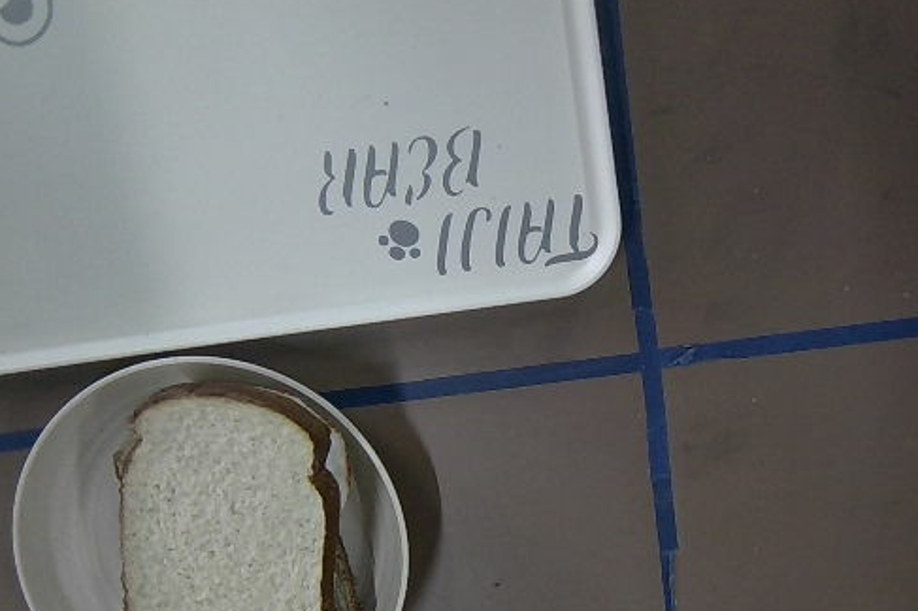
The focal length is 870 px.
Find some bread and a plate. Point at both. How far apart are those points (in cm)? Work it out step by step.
Bread: at (229, 495), depth ≈ 41.2 cm
Plate: at (66, 504), depth ≈ 45.0 cm
Difference across the image ≈ 10.1 cm
Depth difference = 45.0 - 41.2 = 3.8 cm
Straight-line distance = sqrt(difference across the image^2 + depth difference^2) = sqrt(10.1^2 + 3.8^2) = 10.8 cm
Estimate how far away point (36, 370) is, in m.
0.450
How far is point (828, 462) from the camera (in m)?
0.450
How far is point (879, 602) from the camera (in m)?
0.463
